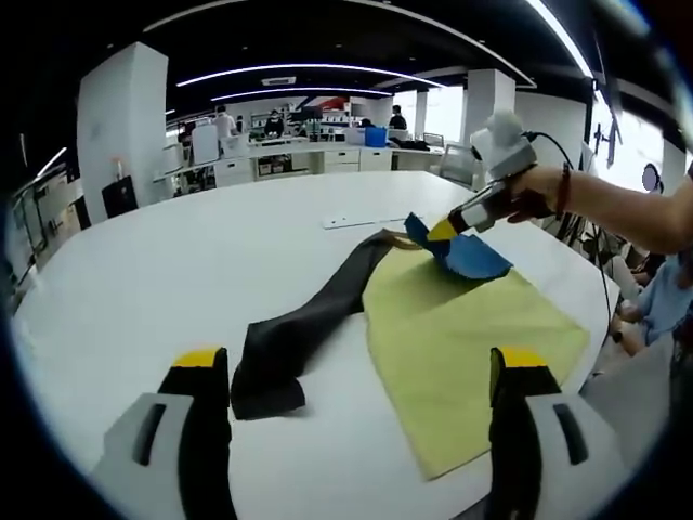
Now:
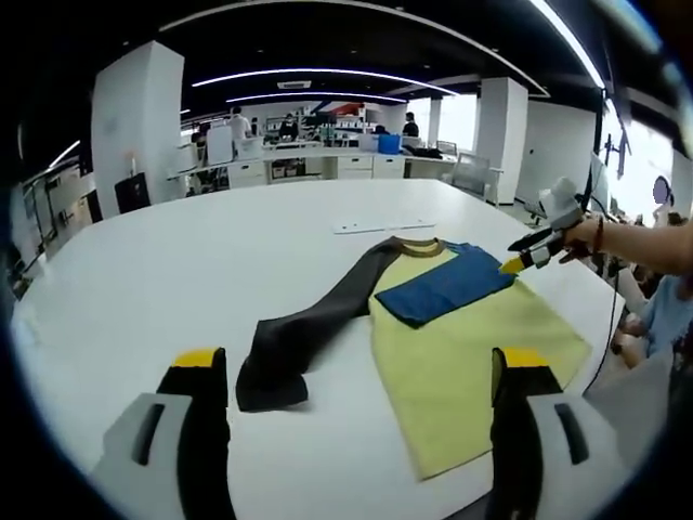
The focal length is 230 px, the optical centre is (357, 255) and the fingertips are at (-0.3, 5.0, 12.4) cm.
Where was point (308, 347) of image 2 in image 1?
[301, 349]
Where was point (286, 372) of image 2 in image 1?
[280, 376]
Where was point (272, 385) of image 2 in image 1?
[266, 391]
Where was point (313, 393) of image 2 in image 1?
[311, 398]
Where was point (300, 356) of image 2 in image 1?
[294, 360]
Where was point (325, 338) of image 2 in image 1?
[319, 338]
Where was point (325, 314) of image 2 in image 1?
[319, 313]
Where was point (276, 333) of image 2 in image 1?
[268, 335]
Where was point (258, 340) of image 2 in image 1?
[249, 345]
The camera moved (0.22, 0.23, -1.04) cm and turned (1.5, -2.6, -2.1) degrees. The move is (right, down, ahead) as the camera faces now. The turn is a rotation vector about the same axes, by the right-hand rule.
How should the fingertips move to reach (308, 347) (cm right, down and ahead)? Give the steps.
Same point in image 1: (301, 349)
Lens distortion: small
Corrected for the turn = (301, 349) rotated by (-1.5, 2.6, 2.1) degrees = (308, 353)
Parallax in y = 353 − 347 = 6 px, too small to triangulate
Depth by eye ≈ 24.9 cm
Right of the camera ≈ -5.7 cm
Down from the camera ≈ 10.7 cm
Offset = (right, down, depth) − fingertips = (-5.7, 10.7, 24.9) − (-0.3, 5.0, 12.4) = (-5.4, 5.7, 12.5) cm
Between the fingers? no
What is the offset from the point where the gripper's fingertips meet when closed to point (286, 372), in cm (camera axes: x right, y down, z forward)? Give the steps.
Same point in image 1: (280, 376)
Lens distortion: too large to triangulate
Depth by eye ≈ 22.2 cm
Right of the camera ≈ -7.8 cm
Down from the camera ≈ 12.9 cm
Offset = (right, down, depth) − fingertips = (-7.8, 12.9, 22.2) − (-0.3, 5.0, 12.4) = (-7.5, 7.9, 9.8) cm
Between the fingers? no
